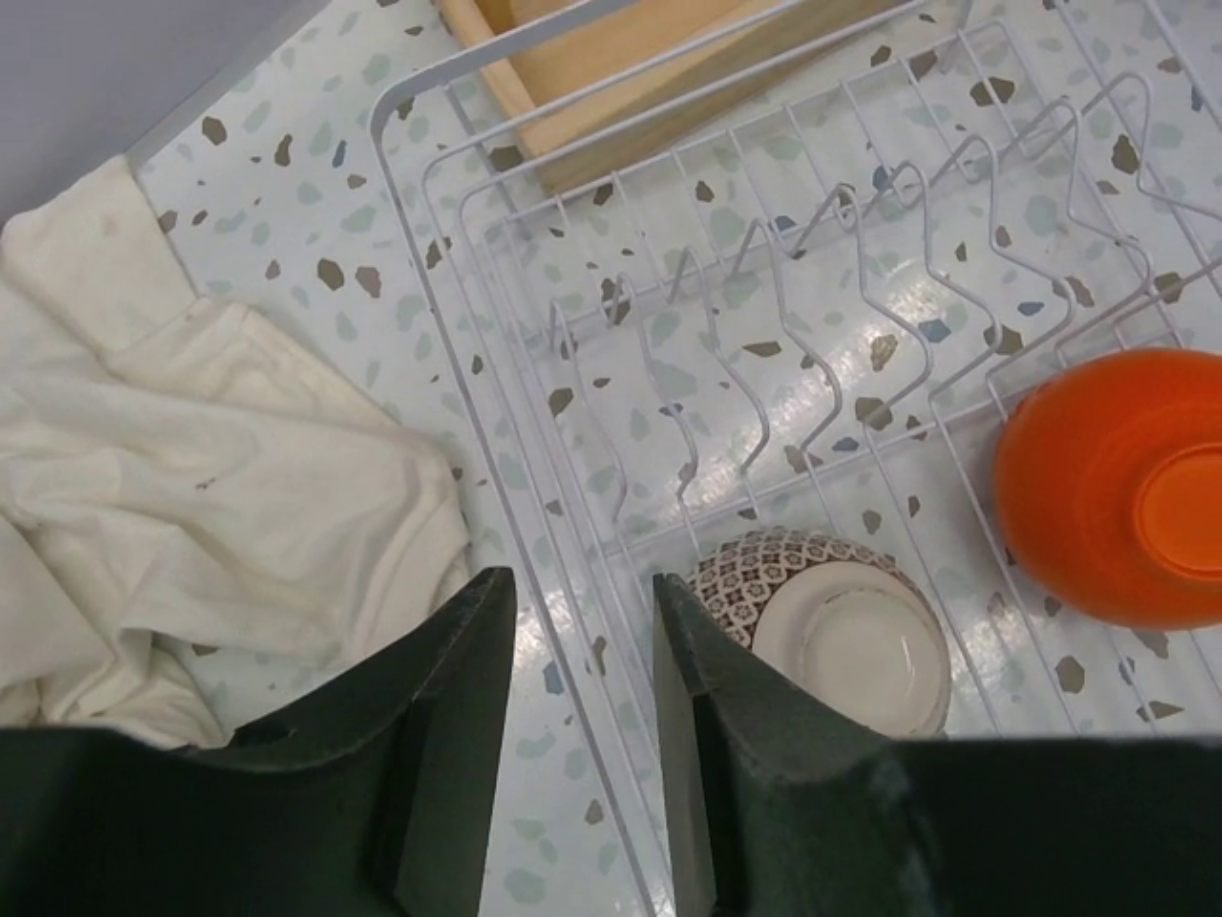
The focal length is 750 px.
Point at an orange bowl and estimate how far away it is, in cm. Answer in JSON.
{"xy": [1116, 486], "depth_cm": 25.9}
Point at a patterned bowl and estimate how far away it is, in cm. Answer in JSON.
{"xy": [821, 621], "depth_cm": 25.4}
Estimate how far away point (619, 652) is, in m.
0.352
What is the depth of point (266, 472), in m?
0.346
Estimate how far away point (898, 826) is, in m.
0.032
